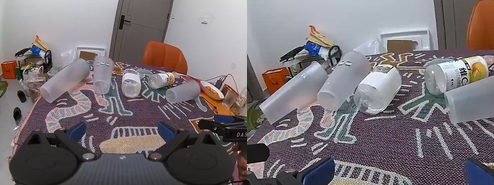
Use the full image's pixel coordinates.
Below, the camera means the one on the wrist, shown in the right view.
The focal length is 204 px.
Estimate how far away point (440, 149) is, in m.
0.297
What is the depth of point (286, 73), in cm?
221.1
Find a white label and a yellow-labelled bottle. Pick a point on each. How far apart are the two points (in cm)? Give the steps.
White label: at (379, 89), depth ≈ 37.1 cm
Yellow-labelled bottle: at (457, 76), depth ≈ 38.8 cm
Difference in the image plane ≈ 15.4 cm
Depth difference = 38.8 - 37.1 = 1.7 cm
Distance = √(difference in the image plane² + depth difference²) = √(15.4² + 1.7²) = 15.5 cm
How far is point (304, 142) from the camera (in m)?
0.359
